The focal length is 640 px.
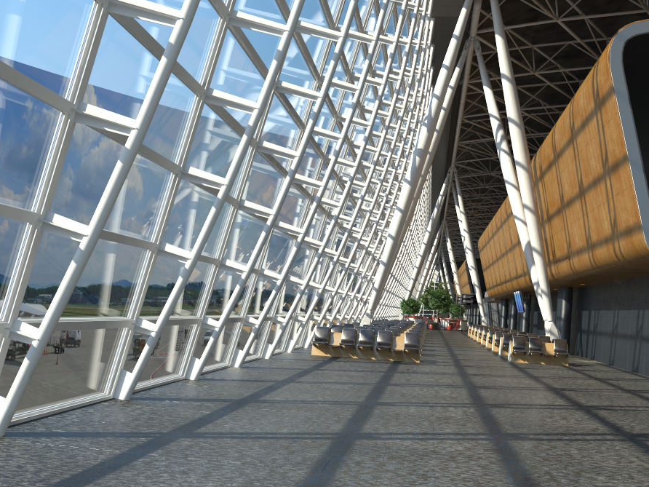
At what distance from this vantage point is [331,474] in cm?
550

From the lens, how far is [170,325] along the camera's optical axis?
33.8 ft

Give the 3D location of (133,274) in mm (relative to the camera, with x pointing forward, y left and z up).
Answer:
(8758, 2586, -420)

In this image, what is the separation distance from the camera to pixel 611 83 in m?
15.1

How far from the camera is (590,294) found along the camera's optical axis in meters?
26.4

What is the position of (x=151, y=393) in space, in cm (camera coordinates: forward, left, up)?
(963, 263, -227)

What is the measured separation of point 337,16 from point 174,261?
7.55 metres

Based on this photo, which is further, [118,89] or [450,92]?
[450,92]

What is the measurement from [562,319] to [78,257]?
85.2 ft

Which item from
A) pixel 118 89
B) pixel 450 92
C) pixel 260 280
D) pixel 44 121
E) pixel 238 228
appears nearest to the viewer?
pixel 44 121

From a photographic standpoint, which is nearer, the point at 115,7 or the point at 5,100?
the point at 5,100

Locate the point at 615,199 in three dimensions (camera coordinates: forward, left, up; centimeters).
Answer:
(1605, -728, 110)

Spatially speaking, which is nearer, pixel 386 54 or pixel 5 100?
pixel 5 100

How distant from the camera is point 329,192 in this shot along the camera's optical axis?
1944 cm

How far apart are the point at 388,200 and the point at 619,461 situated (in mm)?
28306

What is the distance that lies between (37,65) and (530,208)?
21.9 metres

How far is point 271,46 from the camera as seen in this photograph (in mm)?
11353

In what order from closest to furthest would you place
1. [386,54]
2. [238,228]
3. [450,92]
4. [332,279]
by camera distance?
[238,228], [386,54], [332,279], [450,92]

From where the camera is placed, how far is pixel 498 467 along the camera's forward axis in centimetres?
608

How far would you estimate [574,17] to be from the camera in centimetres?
3048

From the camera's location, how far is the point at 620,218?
52.3 ft

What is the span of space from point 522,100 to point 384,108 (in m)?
26.7

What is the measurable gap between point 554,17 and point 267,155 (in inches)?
897
